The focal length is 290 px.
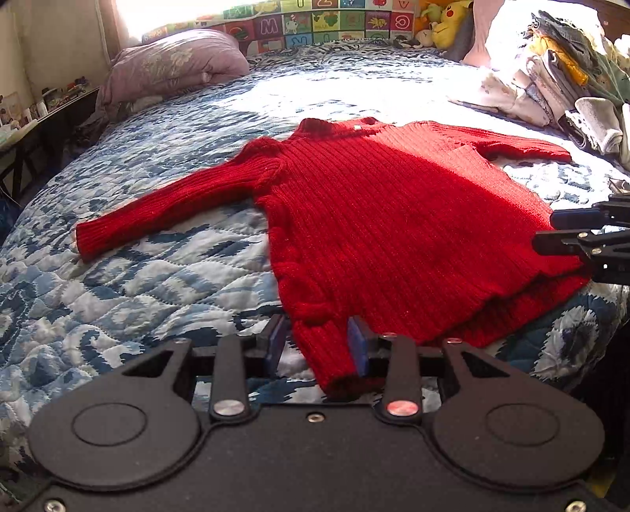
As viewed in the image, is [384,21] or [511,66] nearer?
[511,66]

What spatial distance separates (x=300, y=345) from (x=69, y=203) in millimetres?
531

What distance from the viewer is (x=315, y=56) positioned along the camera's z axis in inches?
55.37

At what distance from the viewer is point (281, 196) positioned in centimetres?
27.8

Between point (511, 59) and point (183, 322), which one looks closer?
point (183, 322)

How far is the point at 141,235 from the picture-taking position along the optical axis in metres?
0.278

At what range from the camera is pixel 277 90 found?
0.766 meters

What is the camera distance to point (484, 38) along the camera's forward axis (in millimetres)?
1004

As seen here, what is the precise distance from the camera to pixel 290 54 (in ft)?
4.716

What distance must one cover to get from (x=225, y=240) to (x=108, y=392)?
21.3 centimetres

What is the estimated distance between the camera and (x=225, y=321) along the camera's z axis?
0.195 metres

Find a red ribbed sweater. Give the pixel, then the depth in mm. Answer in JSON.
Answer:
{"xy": [393, 220], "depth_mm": 247}

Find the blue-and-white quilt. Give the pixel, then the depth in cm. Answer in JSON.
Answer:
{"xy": [138, 284], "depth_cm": 22.8}

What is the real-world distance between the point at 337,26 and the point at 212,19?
76.2 cm

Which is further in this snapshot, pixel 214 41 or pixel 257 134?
pixel 214 41

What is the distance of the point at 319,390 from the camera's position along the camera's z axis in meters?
0.157

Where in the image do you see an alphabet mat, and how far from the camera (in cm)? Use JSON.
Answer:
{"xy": [335, 23], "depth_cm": 139.6}

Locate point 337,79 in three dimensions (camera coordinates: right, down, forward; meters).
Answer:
(0.065, -0.553, 0.816)

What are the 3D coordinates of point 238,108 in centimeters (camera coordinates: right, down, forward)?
(-19.7, -36.2, 64.9)

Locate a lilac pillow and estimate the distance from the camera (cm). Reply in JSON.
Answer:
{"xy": [173, 66], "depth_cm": 93.0}

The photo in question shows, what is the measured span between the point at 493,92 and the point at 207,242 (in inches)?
24.82
